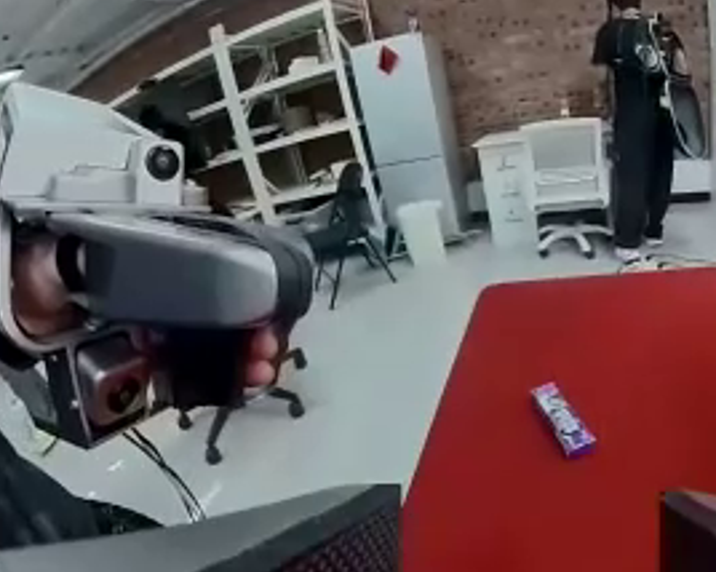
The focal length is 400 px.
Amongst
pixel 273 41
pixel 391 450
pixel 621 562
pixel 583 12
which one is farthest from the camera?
pixel 273 41

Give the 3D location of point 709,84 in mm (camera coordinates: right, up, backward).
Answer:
(2463, 1621, -2053)

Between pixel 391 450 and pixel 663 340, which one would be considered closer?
pixel 663 340

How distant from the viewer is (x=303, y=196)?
3327mm

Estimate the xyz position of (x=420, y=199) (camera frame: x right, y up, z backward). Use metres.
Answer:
(0.432, 0.636, -2.946)

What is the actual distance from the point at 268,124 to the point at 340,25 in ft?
3.594

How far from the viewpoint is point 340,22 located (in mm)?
3112

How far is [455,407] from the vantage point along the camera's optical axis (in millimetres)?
352

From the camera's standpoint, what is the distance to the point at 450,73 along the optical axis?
9.817 feet

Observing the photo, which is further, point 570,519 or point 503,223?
point 503,223

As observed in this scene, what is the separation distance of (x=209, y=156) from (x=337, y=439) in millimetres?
3174

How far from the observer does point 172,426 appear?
2024 mm

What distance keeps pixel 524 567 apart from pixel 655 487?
10.4 centimetres

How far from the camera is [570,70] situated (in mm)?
2545

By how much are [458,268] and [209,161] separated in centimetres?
234.0

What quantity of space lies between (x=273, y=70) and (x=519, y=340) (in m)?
3.806

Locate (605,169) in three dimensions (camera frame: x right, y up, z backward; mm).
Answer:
(1369, 706, -1978)

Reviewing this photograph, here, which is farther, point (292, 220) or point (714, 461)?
point (292, 220)

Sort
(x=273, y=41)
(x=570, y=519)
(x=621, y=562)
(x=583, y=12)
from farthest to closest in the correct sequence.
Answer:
1. (x=273, y=41)
2. (x=583, y=12)
3. (x=570, y=519)
4. (x=621, y=562)

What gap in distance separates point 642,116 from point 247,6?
353.7 centimetres

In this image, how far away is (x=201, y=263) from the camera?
13.0 centimetres

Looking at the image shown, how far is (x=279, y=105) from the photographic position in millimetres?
3668

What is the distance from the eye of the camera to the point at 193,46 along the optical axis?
394.4 centimetres
